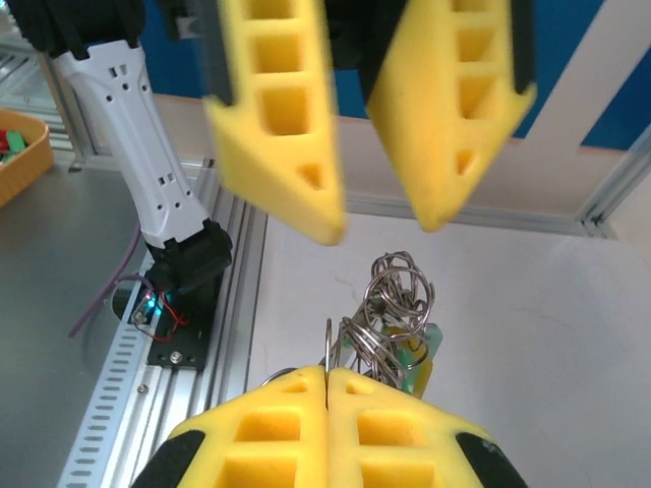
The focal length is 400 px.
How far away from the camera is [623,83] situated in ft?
2.122

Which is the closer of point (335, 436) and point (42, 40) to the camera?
point (335, 436)

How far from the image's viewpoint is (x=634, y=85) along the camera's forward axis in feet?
2.132

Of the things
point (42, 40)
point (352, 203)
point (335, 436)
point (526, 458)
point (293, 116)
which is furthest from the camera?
point (352, 203)

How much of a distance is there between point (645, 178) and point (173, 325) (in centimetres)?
87.4

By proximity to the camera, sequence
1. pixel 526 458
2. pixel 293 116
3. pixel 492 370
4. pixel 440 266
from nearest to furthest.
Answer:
pixel 293 116 → pixel 526 458 → pixel 492 370 → pixel 440 266

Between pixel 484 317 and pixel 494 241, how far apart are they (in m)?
0.178

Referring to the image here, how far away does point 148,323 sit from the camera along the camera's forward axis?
51.5 centimetres

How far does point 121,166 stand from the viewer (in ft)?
1.277

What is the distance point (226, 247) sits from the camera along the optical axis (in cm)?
46.2

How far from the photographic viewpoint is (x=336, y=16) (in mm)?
126

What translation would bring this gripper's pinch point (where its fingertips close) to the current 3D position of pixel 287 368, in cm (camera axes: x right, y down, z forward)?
(-4.7, 12.4, 41.2)

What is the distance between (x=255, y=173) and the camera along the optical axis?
0.281ft

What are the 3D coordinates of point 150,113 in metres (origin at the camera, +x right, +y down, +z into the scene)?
(-0.166, -0.125, 0.380)

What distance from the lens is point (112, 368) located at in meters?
0.477

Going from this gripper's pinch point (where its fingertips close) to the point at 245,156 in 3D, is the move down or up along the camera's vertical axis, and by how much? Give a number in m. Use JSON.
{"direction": "up", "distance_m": 0.052}

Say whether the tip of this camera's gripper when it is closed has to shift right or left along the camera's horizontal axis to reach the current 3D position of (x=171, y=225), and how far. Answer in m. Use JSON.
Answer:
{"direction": "left", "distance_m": 0.159}

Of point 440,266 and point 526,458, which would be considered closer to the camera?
point 526,458

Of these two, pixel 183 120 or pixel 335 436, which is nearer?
pixel 335 436

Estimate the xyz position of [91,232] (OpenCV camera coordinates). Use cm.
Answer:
(-35.3, -1.8, 60.2)

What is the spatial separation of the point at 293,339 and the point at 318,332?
1.43 inches

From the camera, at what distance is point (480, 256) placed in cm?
69.1

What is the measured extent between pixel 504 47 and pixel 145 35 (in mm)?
635

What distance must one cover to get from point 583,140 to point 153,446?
0.837 m

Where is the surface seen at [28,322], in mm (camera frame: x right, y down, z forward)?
(-370, 99, 497)

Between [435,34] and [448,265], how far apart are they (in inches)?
24.03

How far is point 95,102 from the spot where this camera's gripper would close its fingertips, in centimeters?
36.4
